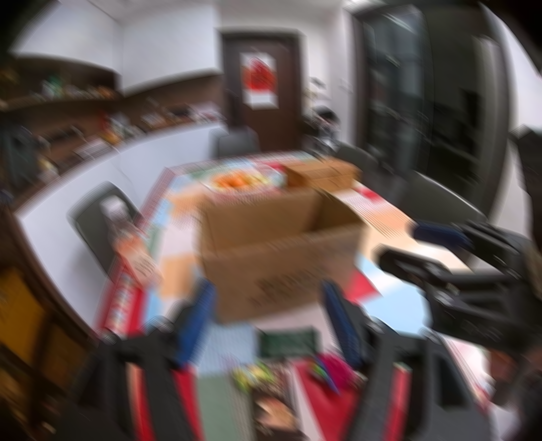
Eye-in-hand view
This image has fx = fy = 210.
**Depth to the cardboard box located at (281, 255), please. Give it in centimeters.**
25.1

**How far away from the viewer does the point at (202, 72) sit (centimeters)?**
144.7

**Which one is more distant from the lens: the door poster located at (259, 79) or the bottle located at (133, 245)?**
door poster

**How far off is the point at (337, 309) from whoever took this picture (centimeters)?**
9.4

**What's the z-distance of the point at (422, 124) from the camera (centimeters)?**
107.4

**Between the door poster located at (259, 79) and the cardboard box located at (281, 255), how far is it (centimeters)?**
253.1

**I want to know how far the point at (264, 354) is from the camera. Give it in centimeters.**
26.7

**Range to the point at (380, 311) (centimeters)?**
31.5

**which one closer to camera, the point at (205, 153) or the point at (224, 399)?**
point at (224, 399)

